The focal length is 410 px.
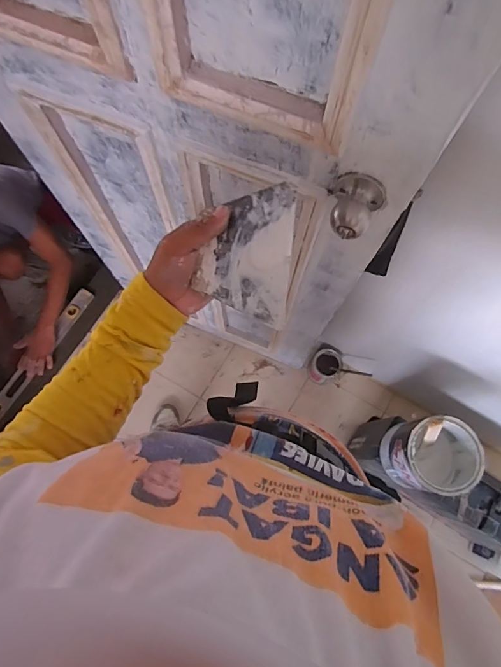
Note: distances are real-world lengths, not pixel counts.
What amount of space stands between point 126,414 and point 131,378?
4.4cm

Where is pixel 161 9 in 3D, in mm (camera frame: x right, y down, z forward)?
(-85, -310, 387)

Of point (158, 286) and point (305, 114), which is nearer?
point (158, 286)

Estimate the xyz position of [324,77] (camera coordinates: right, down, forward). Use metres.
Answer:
(0.078, -0.267, 0.417)

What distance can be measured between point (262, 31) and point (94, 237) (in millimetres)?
866

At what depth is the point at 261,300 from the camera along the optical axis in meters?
0.401

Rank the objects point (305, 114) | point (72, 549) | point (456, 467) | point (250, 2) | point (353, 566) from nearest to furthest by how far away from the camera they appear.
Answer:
point (72, 549)
point (353, 566)
point (250, 2)
point (305, 114)
point (456, 467)

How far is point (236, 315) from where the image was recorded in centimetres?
140.5

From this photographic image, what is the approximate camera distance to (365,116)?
16.26 inches

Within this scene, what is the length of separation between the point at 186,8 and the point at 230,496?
46.0 centimetres

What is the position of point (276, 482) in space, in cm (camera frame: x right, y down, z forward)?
(2.1, 11.7, 32.2)

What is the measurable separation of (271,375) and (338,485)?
1.219 metres

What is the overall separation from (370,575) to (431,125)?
0.397 metres

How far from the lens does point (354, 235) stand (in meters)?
0.503

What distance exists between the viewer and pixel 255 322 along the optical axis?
1.400 m

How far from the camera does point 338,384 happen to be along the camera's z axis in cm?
159.7

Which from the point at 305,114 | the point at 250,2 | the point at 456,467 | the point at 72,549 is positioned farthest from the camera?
the point at 456,467

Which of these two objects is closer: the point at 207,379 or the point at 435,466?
the point at 435,466

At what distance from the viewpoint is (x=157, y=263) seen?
40.3 cm

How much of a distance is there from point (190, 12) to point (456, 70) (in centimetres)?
26.8

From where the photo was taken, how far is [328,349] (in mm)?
1490

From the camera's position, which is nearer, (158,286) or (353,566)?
(353,566)

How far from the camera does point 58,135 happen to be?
70.3 cm
